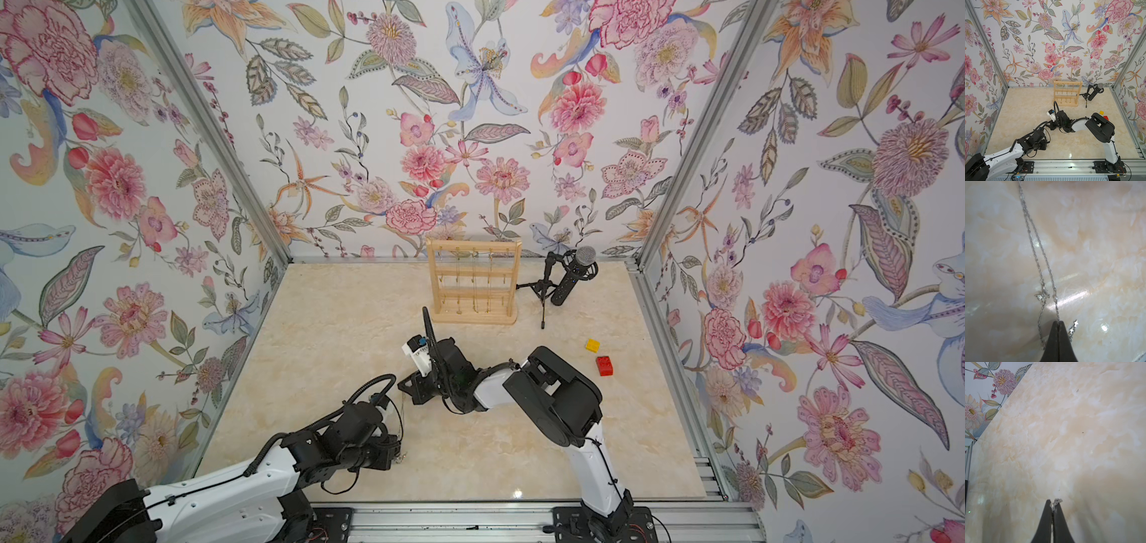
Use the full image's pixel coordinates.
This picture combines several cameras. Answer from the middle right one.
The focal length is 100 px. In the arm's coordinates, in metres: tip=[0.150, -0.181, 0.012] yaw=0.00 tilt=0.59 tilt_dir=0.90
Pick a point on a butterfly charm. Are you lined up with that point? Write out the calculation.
Butterfly charm: pixel (1042, 296)
Spot straight below the gripper: (1057, 324)
Error right in the picture: about -0.015 m
Error up in the picture: about 0.028 m
Picture right, in the arm's axes = (cos(yaw), sin(yaw)) = (cos(0.00), sin(0.00)) = (1.000, 0.000)
Picture up, in the arm's axes = (-sin(yaw), cos(yaw)) = (0.000, 1.000)
Move = error right * picture right + error up * picture up = -0.015 * (1.000, 0.000) + 0.028 * (0.000, 1.000) = (-0.015, 0.028) m
Goal = tip + move = (0.150, -0.181) + (-0.015, 0.028) = (0.135, -0.153) m
Distance to move = sqrt((-0.015)^2 + 0.028^2) = 0.032 m
Lined up (within 0.02 m)? 0.032 >= 0.02, so no
